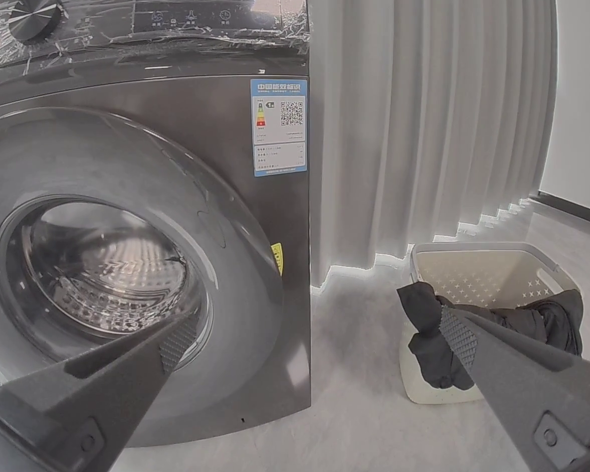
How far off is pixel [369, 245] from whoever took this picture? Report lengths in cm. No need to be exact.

103 centimeters

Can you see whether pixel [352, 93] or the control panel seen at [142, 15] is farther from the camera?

Pixel [352, 93]

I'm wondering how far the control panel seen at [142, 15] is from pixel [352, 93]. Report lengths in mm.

731 millimeters

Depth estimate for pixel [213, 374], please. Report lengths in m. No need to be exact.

0.37 meters

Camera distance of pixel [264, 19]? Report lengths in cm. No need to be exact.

21 centimeters

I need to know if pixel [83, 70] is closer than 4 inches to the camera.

No

